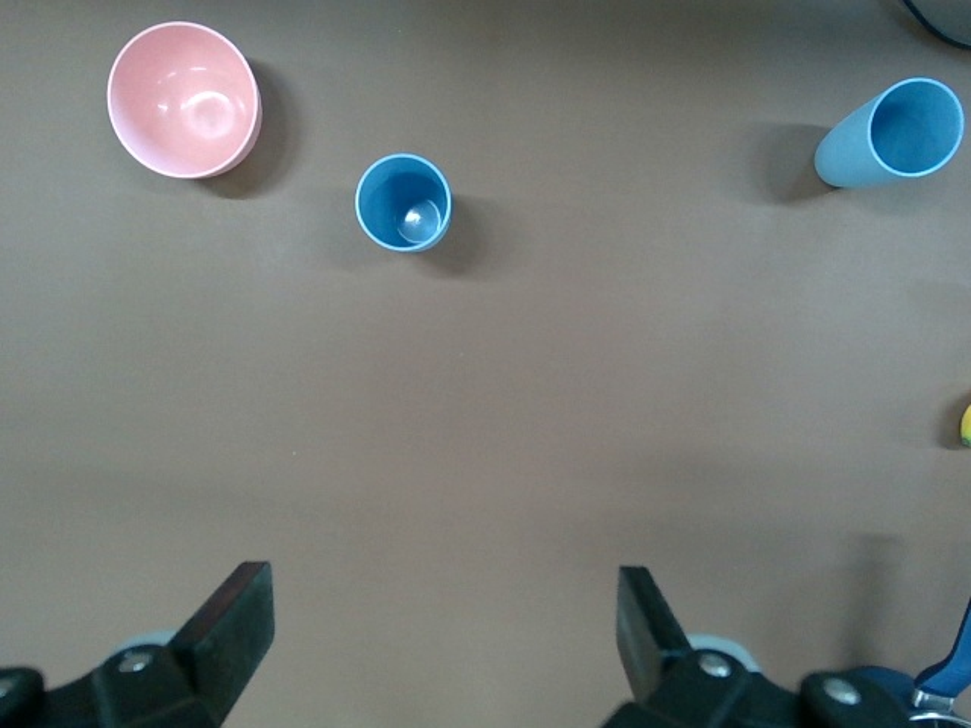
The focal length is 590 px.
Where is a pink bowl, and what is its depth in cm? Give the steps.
Pixel: (184, 94)
Opposite edges: (108, 100), (258, 100)
Size in pixels = 258 - 108 = 150 px
Actual size ≈ 12.9 cm
Depth = focal length × actual size / size in pixels = 590 × 12.9 / 150 = 50.7 cm
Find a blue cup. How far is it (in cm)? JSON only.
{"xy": [402, 200], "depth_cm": 58.3}
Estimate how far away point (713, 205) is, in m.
0.59
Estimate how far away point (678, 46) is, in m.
0.57
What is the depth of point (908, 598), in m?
0.64
